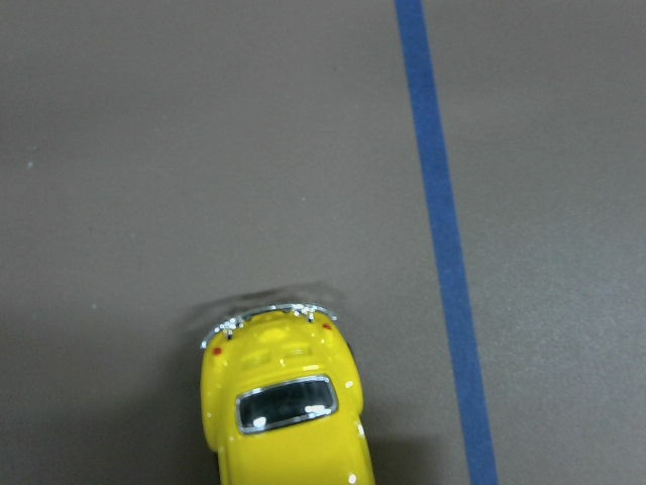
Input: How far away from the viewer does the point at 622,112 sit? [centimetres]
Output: 17cm
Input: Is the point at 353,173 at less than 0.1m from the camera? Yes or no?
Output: no
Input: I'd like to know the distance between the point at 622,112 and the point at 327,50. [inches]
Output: 4in
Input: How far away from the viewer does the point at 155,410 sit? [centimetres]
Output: 15cm
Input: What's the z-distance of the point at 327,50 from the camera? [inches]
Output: 6in
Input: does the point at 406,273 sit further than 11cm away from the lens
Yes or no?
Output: yes
